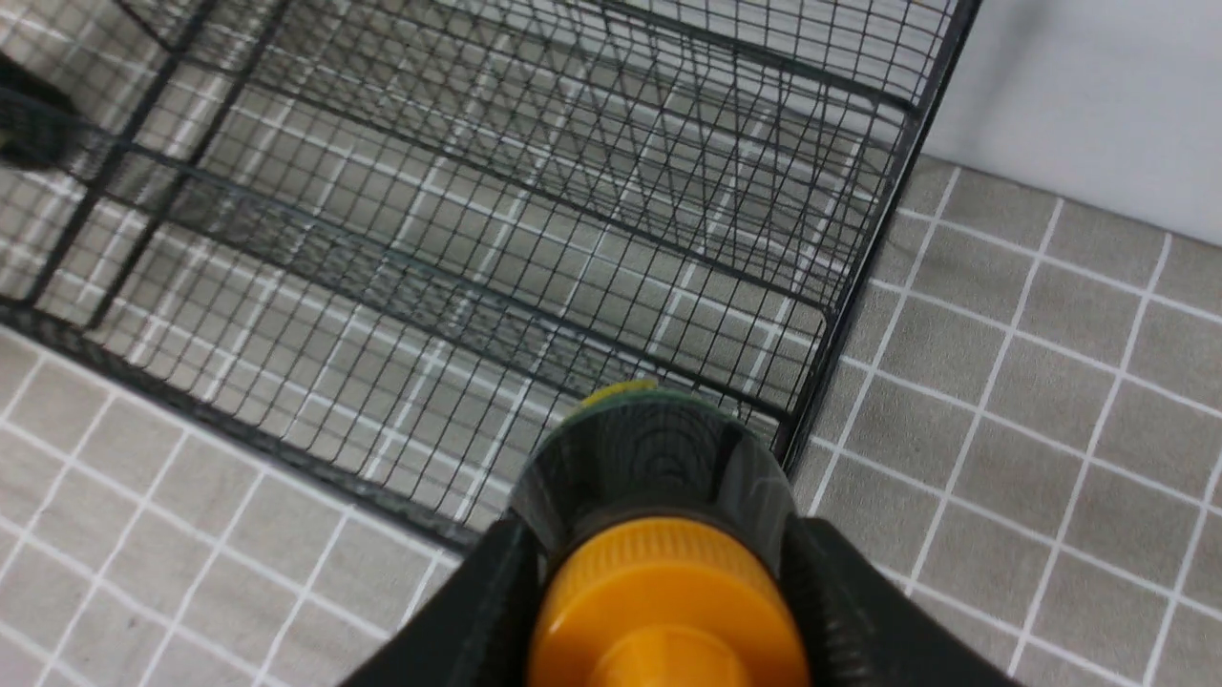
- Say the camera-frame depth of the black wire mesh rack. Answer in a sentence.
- It's 16.5 inches away.
